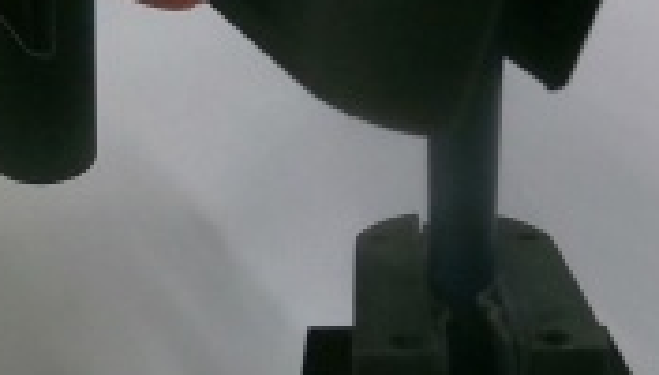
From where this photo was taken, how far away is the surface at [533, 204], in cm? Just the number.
24.2

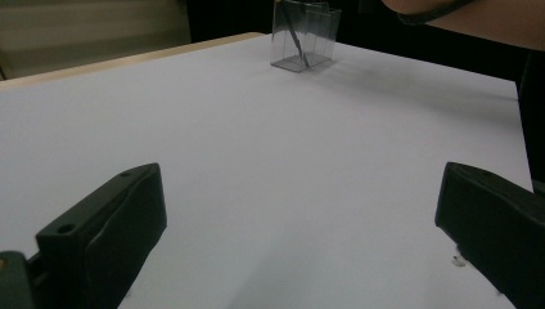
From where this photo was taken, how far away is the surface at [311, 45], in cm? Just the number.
44.6

